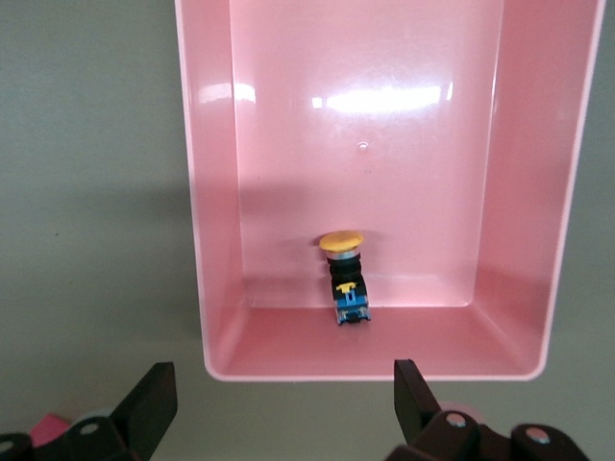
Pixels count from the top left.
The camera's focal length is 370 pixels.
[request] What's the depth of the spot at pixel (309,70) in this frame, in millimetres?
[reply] 307 millimetres
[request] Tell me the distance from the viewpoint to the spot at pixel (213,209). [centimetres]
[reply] 28.2 centimetres
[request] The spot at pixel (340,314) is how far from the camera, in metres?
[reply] 0.324 metres
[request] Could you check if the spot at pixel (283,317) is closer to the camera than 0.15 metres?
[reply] no
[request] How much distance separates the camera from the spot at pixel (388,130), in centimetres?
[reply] 31.8 centimetres
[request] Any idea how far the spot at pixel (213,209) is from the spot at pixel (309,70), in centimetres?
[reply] 14.0 centimetres
